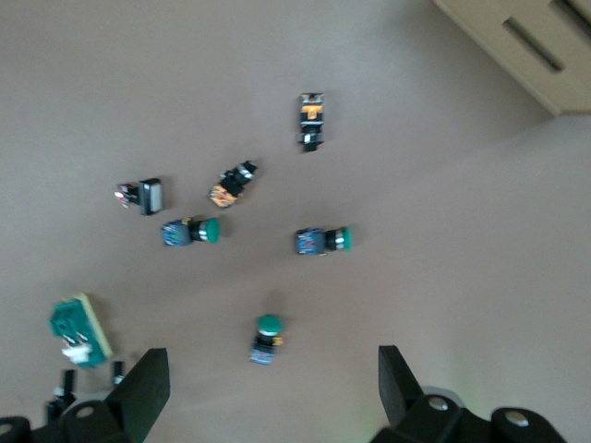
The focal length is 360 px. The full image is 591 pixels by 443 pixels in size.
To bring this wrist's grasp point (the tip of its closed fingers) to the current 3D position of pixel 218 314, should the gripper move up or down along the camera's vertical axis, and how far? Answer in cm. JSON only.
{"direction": "down", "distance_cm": 9.2}

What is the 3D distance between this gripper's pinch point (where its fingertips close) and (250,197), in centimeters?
38.7

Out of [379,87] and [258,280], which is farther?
[258,280]

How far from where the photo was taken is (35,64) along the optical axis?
19.15 inches

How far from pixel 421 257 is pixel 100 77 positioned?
53.5 cm

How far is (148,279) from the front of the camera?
1.888 feet

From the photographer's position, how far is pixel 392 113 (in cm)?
49.7

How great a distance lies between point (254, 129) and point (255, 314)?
11.64 inches

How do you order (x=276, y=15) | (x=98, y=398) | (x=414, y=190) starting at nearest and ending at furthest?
(x=276, y=15)
(x=414, y=190)
(x=98, y=398)

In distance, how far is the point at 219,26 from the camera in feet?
1.539

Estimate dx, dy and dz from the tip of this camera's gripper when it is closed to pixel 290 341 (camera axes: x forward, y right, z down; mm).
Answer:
(441, -2, 142)

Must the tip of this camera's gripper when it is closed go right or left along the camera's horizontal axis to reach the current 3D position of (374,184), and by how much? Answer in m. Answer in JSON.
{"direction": "right", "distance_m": 0.123}

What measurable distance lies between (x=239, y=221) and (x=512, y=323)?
0.477 m

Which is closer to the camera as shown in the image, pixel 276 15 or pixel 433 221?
pixel 276 15

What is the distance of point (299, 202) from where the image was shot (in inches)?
21.07

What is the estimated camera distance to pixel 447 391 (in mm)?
627

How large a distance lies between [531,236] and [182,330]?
580 mm

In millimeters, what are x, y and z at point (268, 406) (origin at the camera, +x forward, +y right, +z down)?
(644, -54, 333)

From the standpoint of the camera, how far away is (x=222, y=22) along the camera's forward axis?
468 millimetres

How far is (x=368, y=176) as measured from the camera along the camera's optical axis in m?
0.522

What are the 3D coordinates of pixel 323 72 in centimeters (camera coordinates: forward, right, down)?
(48.3, 3.5, -20.4)

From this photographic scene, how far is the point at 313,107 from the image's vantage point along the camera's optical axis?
46.7cm

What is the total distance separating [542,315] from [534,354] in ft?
0.252

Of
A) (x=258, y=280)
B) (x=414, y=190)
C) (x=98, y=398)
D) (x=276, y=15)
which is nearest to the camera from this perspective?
(x=276, y=15)

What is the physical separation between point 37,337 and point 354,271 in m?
0.555

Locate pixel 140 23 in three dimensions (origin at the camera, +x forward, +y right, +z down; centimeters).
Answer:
(47.0, -20.8, -26.5)
